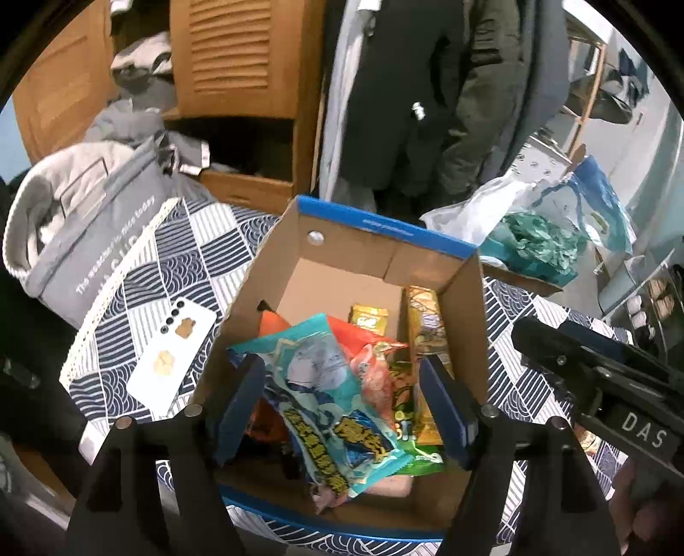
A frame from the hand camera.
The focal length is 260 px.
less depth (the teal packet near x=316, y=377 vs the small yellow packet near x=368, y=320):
The teal packet
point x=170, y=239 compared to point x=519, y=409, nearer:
Point x=519, y=409
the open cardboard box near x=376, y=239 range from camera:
31.3 cm
